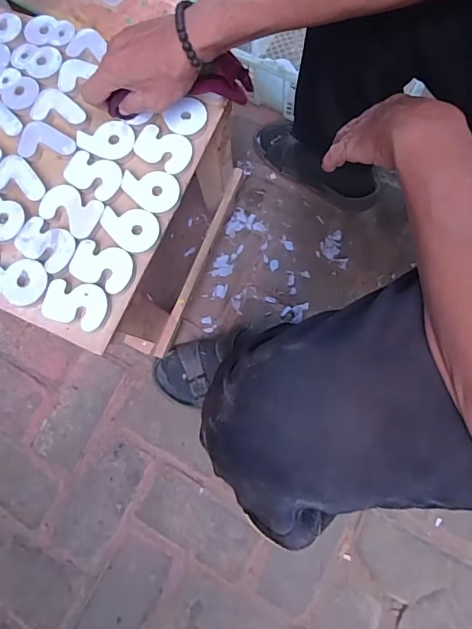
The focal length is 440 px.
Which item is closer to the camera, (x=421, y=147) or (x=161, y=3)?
(x=421, y=147)

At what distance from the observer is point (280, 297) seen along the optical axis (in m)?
0.80

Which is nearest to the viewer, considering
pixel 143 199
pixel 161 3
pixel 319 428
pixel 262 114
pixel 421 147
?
pixel 319 428

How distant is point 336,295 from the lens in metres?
0.80

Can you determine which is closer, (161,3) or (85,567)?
(161,3)

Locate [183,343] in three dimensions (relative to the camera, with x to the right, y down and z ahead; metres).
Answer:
(-0.093, 0.040, 0.785)

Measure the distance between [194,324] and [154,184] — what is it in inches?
15.34

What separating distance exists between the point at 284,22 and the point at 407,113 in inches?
4.95

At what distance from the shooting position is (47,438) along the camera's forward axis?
30.92 inches

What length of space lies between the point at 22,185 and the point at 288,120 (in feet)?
1.86

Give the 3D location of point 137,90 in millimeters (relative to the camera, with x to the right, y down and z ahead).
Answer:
(-95, -215, 379)

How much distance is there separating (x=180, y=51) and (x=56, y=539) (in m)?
0.77

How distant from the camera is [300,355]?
0.28 m

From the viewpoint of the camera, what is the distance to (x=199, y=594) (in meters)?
0.77

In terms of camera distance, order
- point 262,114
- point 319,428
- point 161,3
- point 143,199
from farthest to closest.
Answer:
point 262,114 > point 161,3 > point 143,199 > point 319,428

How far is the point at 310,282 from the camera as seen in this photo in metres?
0.80

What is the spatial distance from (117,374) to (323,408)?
1.931 feet

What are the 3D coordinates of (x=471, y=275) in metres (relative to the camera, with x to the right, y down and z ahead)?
(0.141, -0.027, 0.267)

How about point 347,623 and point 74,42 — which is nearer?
point 74,42

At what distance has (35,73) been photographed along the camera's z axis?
45.1 cm

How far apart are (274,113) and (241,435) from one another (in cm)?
75.5

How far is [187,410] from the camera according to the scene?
773mm

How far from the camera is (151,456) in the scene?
0.78 metres
